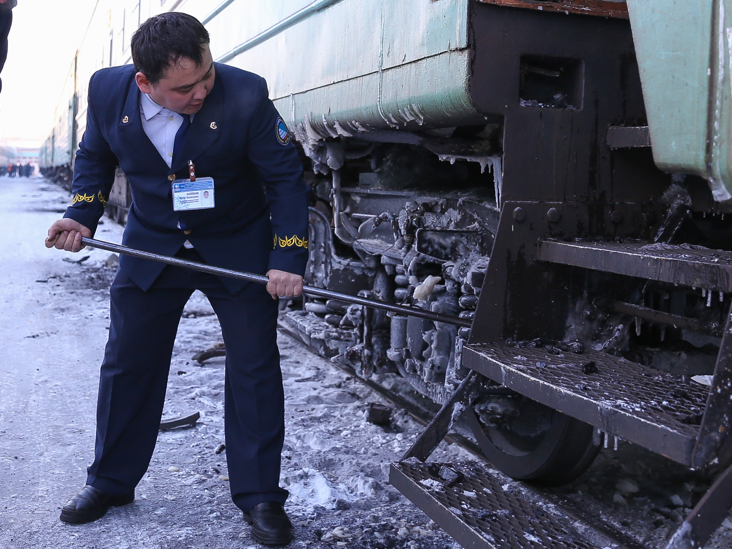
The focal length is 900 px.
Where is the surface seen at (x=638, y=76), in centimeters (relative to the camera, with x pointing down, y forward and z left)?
(-61, 277, -82)

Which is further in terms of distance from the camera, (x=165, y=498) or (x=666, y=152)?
(x=165, y=498)

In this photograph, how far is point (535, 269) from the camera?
2.57m

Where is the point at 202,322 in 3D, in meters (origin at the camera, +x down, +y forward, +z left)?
(0.31, 6.00, 1.09)

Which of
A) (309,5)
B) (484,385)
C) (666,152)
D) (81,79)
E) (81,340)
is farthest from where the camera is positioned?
(81,79)

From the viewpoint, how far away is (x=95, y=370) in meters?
4.69

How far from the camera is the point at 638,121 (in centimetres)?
274

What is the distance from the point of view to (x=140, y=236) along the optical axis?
2.88 m

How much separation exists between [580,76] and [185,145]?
1.20 m

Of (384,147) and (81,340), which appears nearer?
(384,147)

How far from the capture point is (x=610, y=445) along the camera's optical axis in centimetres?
299

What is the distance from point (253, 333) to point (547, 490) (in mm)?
1086

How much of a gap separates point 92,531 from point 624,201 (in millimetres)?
1851

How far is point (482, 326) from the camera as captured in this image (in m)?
2.53

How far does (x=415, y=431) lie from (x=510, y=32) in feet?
5.68

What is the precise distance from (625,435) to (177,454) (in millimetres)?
2048

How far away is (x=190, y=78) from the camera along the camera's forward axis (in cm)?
254

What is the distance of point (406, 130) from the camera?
3173mm

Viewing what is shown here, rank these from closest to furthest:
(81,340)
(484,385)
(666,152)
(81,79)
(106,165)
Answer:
(666,152)
(484,385)
(106,165)
(81,340)
(81,79)

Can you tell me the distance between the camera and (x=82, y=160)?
292 cm

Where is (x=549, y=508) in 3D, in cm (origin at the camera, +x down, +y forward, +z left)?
(55, 225, -43)

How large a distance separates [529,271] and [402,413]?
152 centimetres

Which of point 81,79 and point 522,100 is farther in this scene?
point 81,79
